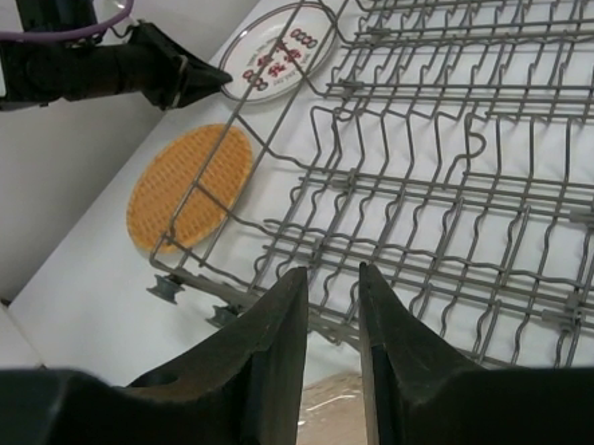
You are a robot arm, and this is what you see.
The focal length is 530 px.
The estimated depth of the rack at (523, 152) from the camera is 0.446 metres.
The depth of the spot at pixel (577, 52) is 0.466 metres.
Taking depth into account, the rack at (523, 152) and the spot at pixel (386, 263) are 0.155 metres apart.
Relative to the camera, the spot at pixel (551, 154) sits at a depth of 0.431 metres.
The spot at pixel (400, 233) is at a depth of 0.471 metres.
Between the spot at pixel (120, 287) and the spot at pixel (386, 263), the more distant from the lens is the spot at pixel (120, 287).
